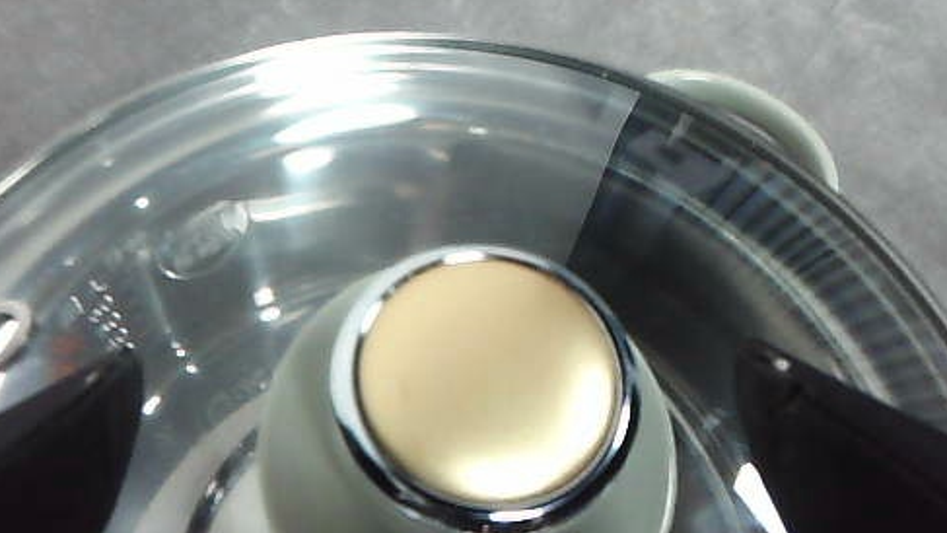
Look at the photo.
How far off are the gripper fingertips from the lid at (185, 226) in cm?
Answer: About 11.2cm.
